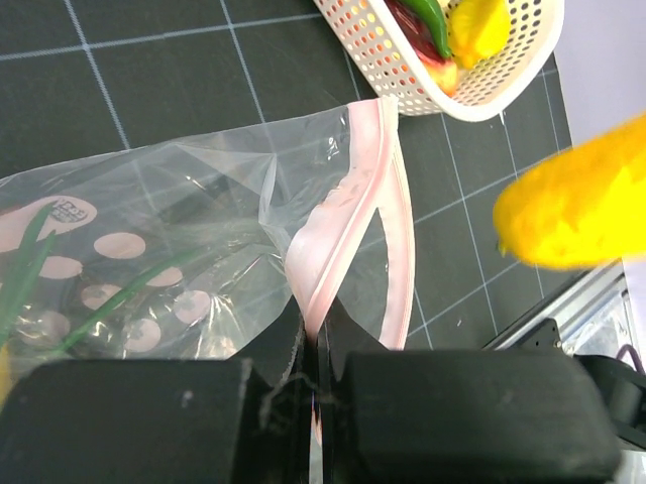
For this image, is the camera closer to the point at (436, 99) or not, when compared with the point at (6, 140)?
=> no
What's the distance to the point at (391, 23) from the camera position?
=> ~290 millimetres
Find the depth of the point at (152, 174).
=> ~298 millimetres
